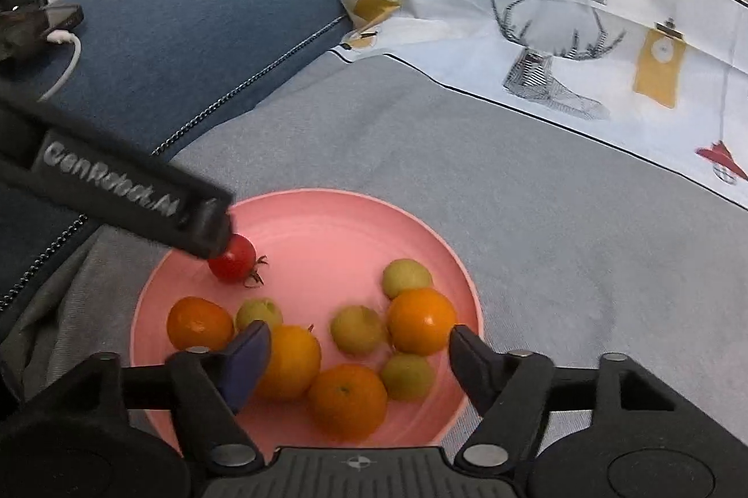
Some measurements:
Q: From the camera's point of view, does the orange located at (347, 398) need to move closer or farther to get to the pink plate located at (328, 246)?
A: Farther.
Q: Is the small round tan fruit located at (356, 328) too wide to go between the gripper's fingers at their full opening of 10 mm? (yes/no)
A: Yes.
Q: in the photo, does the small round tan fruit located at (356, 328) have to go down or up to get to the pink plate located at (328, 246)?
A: Up.
